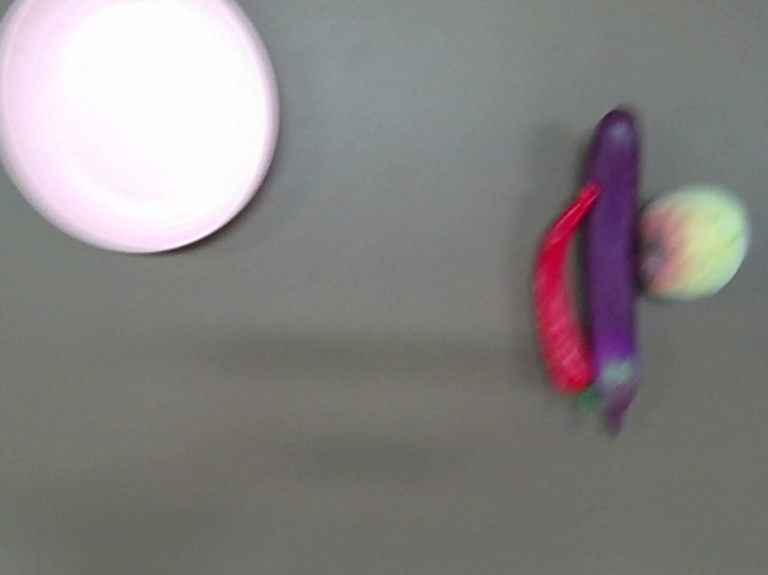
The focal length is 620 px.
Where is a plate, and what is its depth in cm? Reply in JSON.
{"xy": [132, 92], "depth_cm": 45.0}
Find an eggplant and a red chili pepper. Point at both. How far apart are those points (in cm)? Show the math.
Eggplant: pixel (608, 240), depth: about 45.6 cm
Red chili pepper: pixel (561, 336), depth: about 48.7 cm
Offset in the image plane: about 7.3 cm
Depth offset = 48.7 - 45.6 = 3.1 cm
Distance = sqrt(offset in the image plane^2 + depth offset^2) = sqrt(7.3^2 + 3.1^2) = 7.9 cm
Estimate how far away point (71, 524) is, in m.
0.553
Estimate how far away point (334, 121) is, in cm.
46.5
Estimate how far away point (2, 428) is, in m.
0.528
